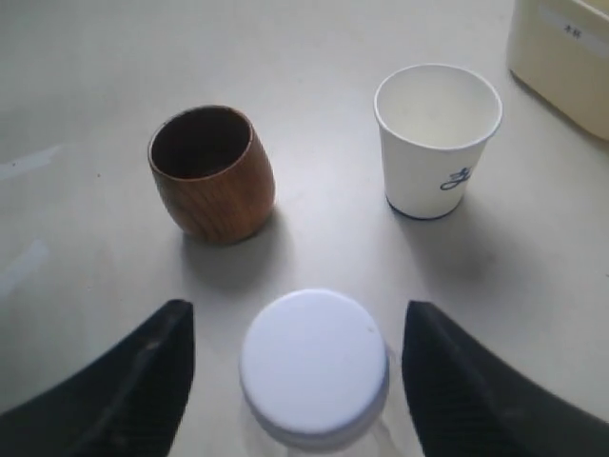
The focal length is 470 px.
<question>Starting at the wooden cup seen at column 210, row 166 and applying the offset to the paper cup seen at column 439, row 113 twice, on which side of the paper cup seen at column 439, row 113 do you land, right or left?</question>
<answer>right</answer>
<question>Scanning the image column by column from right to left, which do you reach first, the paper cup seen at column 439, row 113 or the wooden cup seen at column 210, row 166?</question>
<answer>the paper cup</answer>
